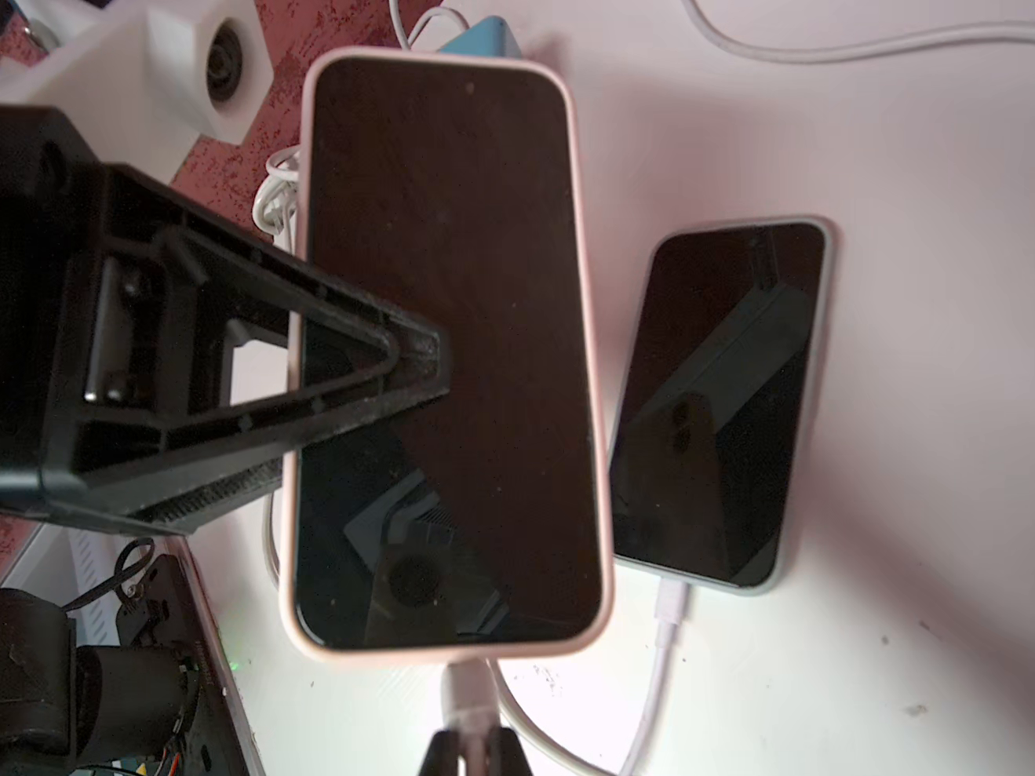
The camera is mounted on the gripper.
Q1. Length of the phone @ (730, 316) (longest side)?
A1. approximately 14.8 cm

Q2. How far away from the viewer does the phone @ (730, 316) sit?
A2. approximately 22.8 cm

